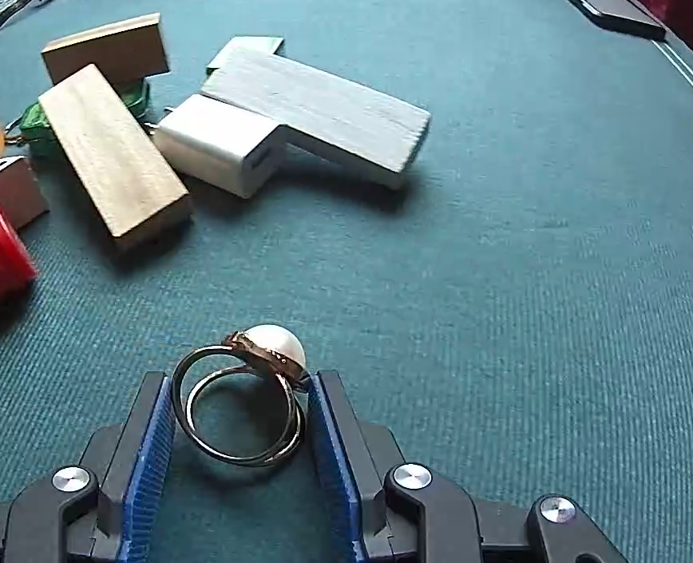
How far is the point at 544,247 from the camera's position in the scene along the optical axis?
169 millimetres

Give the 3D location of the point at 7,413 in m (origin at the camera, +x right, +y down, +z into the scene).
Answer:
(-0.103, 0.043, 0.122)

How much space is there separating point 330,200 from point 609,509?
141 mm

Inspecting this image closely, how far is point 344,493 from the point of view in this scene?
0.266 feet

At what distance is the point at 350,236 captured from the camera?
0.170m

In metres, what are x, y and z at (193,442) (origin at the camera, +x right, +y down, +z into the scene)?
(-0.038, 0.042, 0.118)

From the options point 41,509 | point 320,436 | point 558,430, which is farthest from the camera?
point 558,430

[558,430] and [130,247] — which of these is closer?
[558,430]

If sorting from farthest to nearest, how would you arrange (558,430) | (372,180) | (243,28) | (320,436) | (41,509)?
(243,28), (372,180), (558,430), (320,436), (41,509)

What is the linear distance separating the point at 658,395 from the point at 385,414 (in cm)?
9.1

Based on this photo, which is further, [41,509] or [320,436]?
[320,436]

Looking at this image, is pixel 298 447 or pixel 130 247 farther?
pixel 130 247

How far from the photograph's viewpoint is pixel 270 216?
0.578ft

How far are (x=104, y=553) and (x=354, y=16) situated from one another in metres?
0.321

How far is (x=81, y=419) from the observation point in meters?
0.124

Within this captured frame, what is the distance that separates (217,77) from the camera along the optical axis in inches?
7.42

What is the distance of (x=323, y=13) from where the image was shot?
297 mm

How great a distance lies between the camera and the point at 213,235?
0.170m

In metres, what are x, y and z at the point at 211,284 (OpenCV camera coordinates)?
(-0.044, 0.001, 0.156)

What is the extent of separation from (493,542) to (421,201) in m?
0.131

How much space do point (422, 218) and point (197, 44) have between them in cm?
19.5

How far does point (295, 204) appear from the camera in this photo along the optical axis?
0.180m

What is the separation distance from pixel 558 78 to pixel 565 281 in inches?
6.01
